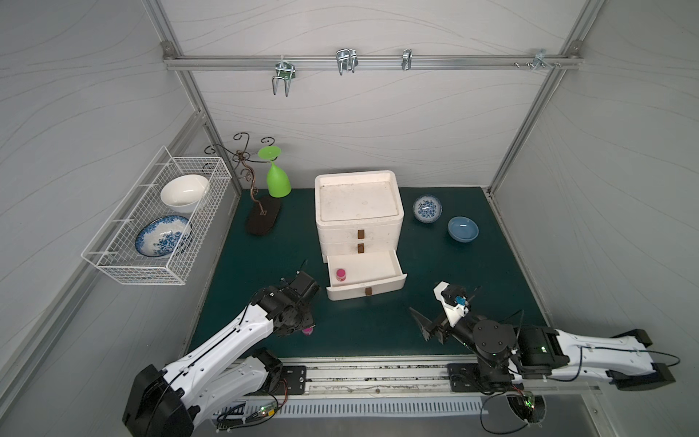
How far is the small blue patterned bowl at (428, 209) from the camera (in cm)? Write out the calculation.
Endpoints: (417, 199), (438, 219)
True span ≈ 12.2 cm
Apparent span = √((438 - 417)² + (219 - 199)²) = 29 px
Focal length ≈ 270 px
Depth = focal length × true span / apparent span = 270 × 12.2 / 29 = 113.6 cm
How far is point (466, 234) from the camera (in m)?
1.061
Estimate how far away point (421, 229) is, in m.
1.101
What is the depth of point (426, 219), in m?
1.126
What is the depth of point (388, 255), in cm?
101.0
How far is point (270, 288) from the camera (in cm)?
58.2
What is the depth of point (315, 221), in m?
0.807
